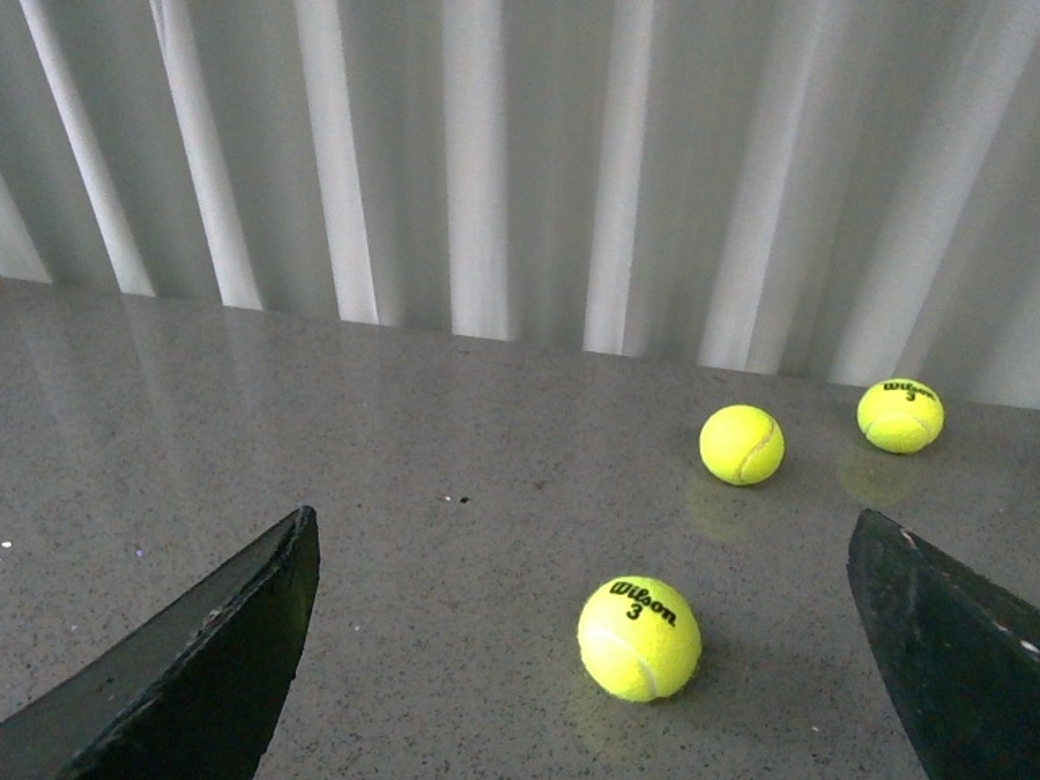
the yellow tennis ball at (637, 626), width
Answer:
approximately 2.6 inches
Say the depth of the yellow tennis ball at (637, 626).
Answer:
approximately 13.6 inches
